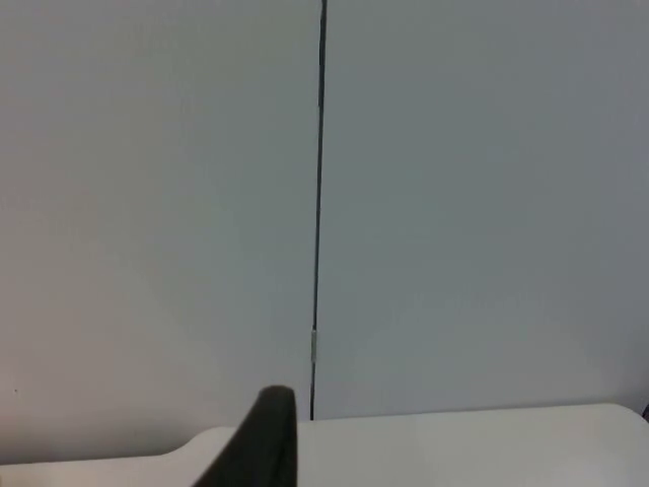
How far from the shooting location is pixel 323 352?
0.611 meters

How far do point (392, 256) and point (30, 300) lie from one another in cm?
31.2

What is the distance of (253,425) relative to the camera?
97 millimetres

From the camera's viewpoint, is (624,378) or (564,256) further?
(624,378)

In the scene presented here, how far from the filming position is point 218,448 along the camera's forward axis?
2.166 ft

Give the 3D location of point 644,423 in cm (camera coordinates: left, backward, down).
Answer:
(-35.9, -69.8, 18.2)

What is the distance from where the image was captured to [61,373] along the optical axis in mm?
593

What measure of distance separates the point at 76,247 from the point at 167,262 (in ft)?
0.234

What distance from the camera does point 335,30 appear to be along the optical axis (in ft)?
1.333

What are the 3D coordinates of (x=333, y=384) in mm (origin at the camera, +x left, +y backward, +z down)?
(-10, -645, 128)

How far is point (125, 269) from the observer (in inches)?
20.39

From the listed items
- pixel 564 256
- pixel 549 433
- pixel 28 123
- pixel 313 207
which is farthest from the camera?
pixel 549 433

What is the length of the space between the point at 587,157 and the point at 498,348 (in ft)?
0.736

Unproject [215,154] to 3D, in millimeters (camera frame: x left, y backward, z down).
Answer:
(79, -456, -79)

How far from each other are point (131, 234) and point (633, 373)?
1.806 feet

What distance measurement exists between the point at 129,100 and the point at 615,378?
22.79 inches

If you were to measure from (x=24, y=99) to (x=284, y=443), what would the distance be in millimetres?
402

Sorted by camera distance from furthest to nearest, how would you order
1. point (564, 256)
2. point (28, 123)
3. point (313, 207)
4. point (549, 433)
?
point (549, 433) → point (564, 256) → point (313, 207) → point (28, 123)

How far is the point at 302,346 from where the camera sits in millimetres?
602

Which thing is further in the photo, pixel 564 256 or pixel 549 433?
pixel 549 433

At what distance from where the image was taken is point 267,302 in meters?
0.559

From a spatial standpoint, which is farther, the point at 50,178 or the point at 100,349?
the point at 100,349

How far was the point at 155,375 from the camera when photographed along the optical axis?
609 millimetres
